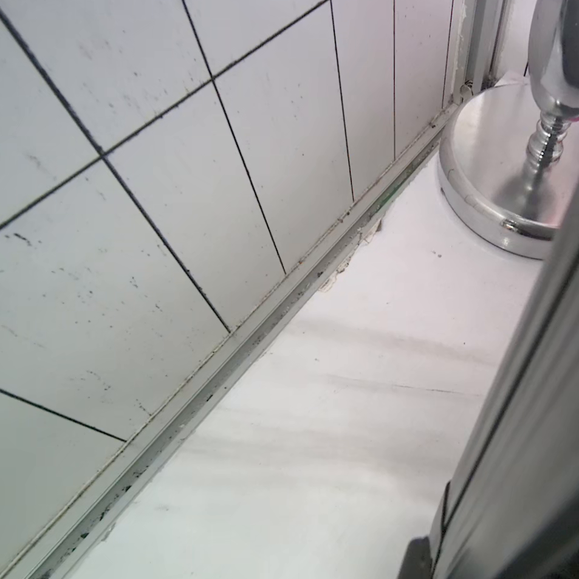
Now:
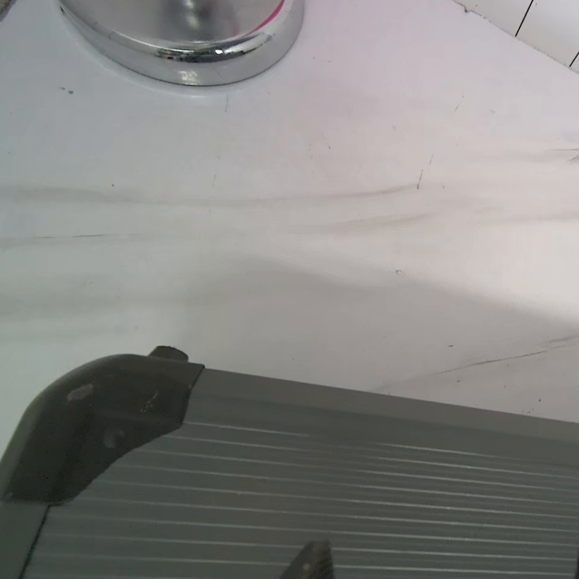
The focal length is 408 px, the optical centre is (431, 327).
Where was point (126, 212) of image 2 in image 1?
[471, 371]
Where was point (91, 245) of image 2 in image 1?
[440, 401]
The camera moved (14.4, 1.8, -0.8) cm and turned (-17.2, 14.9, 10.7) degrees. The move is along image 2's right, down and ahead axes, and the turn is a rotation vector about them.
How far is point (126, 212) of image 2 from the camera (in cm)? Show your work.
In image 1: (471, 371)
Lens distortion: small, but non-square pixels can throw off triangulation
Estimated depth ≈ 24.7 cm
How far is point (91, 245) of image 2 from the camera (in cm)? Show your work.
In image 1: (440, 401)
Lens distortion: small
Corrected for the turn = (440, 401) rotated by (17.2, -14.9, -10.7) degrees = (335, 285)
Disparity in x = 335 − 91 = 244 px
Pixels from centre = 335 − 431 = -96 px
Depth = (focal length × move right − pixels from centre × move ahead) / disparity = (408 × 14.4 − (-96) × (-0.8)) / 244 = (5875.2 − 76.8) / 244 = 5798.4 / 244 = 23.8 cm
